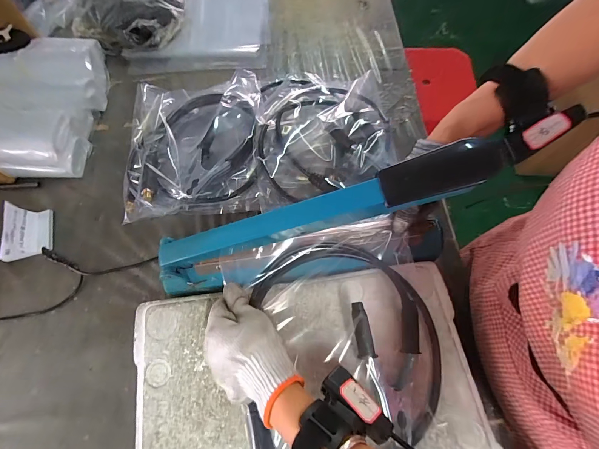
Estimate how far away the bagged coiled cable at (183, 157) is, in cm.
53.1
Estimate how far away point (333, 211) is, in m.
0.295
